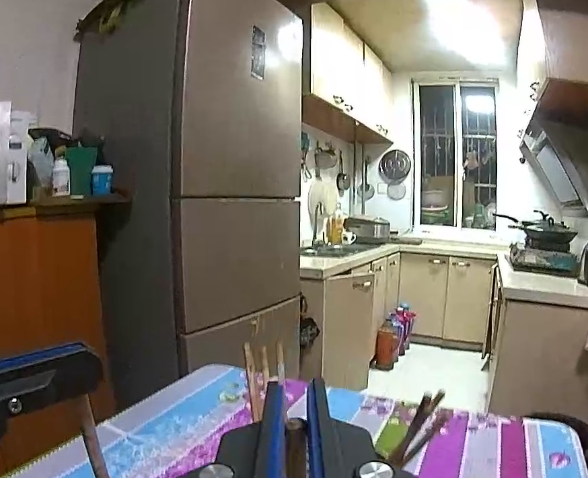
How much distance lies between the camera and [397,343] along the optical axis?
269.1 cm

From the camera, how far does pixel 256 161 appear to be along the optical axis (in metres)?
1.221

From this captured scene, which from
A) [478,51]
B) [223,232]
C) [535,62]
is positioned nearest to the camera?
[223,232]

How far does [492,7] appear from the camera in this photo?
1.976 meters

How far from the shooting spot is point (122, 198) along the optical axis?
1.053 meters

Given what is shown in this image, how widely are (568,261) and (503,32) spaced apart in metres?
1.591

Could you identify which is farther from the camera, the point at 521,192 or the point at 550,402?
the point at 521,192

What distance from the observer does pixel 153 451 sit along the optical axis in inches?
20.98

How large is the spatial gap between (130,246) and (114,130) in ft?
1.191

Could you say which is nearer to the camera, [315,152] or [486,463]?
[486,463]

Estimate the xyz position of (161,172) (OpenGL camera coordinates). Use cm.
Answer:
(-33.8, 17.9, -102.1)

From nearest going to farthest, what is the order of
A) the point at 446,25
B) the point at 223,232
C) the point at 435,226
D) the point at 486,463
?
the point at 486,463
the point at 223,232
the point at 446,25
the point at 435,226

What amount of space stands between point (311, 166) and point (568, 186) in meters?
1.744

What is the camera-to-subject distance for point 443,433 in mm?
586

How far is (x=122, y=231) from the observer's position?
1133 mm

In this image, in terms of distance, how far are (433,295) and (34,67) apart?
9.590 ft

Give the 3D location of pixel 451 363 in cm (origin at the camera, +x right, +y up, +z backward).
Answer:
(113.1, -86.9, -270.9)

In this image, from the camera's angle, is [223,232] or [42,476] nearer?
[42,476]

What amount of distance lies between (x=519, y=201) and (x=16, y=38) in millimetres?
3491

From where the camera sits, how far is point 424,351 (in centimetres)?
296.7

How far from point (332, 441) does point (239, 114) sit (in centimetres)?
114.5

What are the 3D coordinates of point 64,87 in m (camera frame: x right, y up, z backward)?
(-0.813, 0.572, -1.249)

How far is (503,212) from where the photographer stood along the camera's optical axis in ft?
10.627
